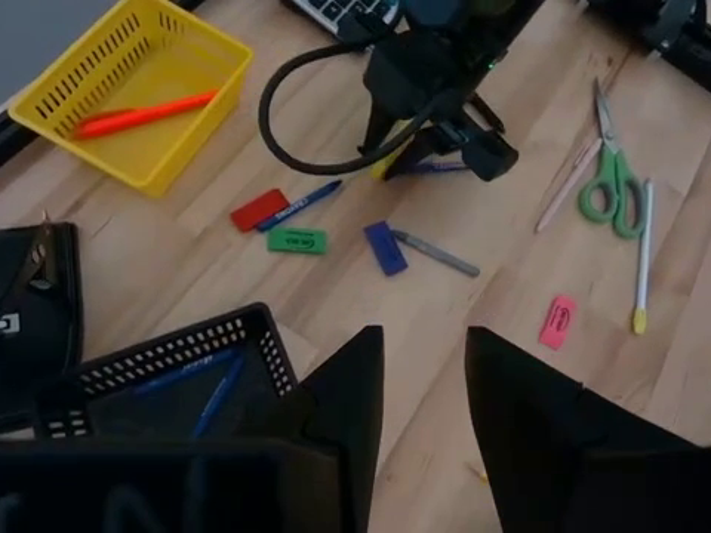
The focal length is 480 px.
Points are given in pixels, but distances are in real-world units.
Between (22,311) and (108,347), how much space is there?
2.42 inches

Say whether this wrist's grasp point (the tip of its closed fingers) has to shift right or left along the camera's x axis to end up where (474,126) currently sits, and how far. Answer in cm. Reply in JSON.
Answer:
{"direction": "right", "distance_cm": 7.7}

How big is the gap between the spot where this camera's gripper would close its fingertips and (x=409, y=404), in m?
0.301

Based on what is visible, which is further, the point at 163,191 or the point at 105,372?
the point at 163,191

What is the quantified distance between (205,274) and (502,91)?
0.362 m

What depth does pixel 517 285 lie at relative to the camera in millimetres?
442

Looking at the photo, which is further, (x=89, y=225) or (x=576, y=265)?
(x=576, y=265)

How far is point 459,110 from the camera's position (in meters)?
0.375

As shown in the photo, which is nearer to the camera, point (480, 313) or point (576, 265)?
point (480, 313)

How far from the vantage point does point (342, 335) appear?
402 millimetres

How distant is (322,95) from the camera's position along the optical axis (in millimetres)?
471

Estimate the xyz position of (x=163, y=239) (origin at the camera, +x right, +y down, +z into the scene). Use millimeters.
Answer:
(-156, -22, 403)

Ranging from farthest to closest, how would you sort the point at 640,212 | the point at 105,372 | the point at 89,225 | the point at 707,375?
the point at 640,212, the point at 707,375, the point at 89,225, the point at 105,372

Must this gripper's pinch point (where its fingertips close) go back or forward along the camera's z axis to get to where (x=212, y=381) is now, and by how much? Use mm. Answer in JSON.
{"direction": "forward", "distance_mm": 262}

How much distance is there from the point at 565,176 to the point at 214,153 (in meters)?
0.349

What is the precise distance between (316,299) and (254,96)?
204mm

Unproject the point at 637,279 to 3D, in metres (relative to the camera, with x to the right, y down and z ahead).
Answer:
(0.286, 0.013, 0.466)

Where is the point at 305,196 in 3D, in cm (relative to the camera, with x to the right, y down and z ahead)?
(-4.4, -6.3, 43.4)

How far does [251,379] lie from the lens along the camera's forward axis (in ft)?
1.230

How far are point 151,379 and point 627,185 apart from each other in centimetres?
49.4

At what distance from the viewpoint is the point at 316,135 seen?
0.456 meters

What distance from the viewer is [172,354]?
34.7cm

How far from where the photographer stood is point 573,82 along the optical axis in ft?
1.749

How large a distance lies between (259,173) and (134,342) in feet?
0.572

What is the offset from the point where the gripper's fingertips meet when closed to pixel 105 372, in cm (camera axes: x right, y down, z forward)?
(-18.3, 5.0, 21.9)

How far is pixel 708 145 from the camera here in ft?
1.770

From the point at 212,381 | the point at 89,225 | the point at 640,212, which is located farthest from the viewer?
the point at 640,212
